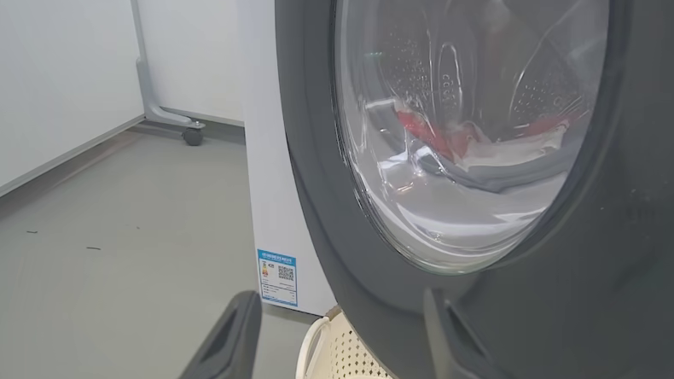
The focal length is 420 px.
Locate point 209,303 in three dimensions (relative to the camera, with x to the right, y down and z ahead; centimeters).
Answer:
(-22.1, 19.7, 70.5)

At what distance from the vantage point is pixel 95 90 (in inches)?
42.29

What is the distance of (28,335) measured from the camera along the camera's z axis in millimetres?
613

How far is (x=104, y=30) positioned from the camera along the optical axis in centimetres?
107.1

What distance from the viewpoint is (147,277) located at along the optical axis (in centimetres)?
75.1

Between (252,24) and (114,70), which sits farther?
(114,70)

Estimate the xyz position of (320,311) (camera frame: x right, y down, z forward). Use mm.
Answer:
(-27, 194, 652)

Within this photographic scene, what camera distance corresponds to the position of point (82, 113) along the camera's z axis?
1050 millimetres

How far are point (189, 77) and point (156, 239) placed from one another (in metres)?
0.55

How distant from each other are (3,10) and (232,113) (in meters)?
0.54

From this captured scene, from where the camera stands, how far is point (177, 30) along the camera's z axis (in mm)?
1149

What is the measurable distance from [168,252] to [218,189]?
0.27m

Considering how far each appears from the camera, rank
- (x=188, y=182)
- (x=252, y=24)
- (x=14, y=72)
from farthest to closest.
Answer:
(x=188, y=182) → (x=14, y=72) → (x=252, y=24)

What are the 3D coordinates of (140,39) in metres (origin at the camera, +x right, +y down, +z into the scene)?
(-0.530, -0.400, 1.188)

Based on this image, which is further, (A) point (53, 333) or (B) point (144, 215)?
(B) point (144, 215)

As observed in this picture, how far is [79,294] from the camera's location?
69.8cm

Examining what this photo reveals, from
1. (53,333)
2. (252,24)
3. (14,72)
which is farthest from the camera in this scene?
(14,72)

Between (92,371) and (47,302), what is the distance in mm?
188

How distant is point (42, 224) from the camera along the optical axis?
0.86m

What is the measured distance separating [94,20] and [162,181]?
0.40m

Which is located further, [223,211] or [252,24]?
[223,211]

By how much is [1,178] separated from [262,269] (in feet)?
2.13

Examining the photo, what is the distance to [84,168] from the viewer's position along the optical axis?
108.3 cm
